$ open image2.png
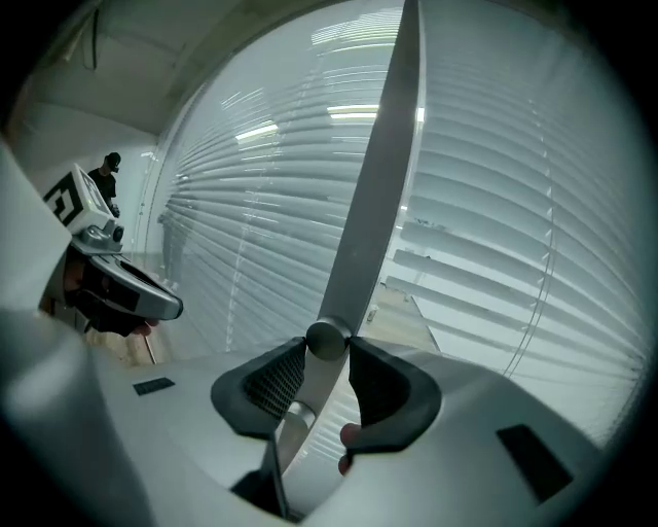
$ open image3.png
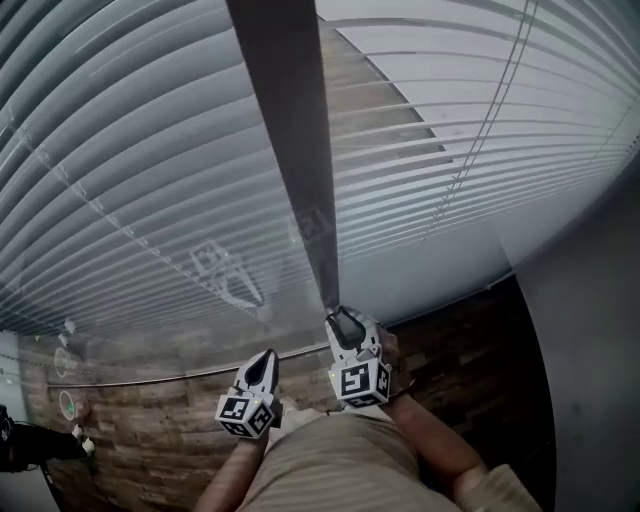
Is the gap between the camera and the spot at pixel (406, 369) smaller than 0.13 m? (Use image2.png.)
yes
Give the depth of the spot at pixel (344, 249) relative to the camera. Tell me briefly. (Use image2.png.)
Maybe 0.100 m.
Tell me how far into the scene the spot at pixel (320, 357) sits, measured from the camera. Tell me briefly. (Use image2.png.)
Around 0.098 m.
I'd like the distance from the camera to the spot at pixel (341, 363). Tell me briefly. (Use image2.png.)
About 0.098 m from the camera.
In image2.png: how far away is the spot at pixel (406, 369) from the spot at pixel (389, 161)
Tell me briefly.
Somewhere around 0.123 m.
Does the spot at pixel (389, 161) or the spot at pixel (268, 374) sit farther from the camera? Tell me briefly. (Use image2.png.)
Farther: the spot at pixel (389, 161)
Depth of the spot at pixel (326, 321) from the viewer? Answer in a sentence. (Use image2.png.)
It's roughly 0.098 m from the lens.
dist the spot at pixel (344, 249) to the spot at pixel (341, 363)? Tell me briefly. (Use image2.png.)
approx 0.081 m
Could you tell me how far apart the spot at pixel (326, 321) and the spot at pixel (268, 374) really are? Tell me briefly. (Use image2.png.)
0.047 m
